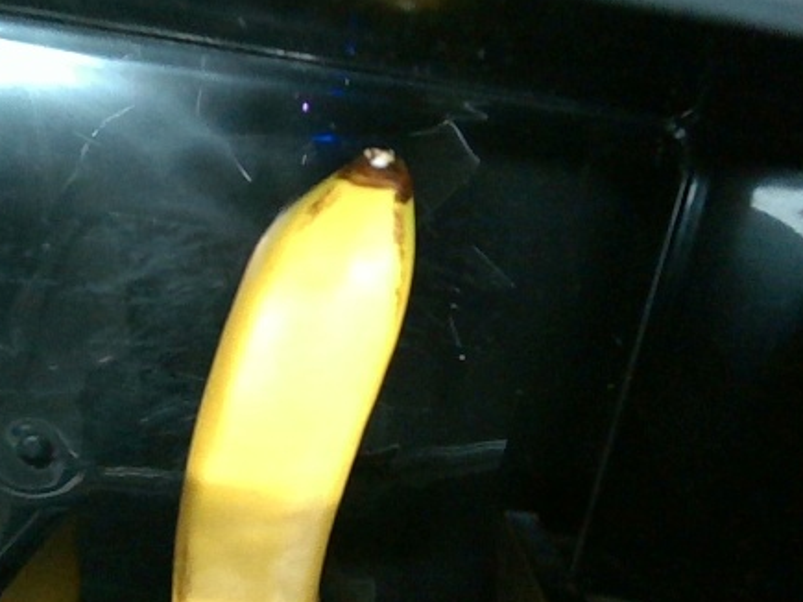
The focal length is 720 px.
The banana seen at <283, 457> is at a depth of 145 millimetres.
Viewed through the wrist-mounted camera, the banana seen at <283, 457> is displaced vertically from the gripper's boresight by 28 millimetres up.
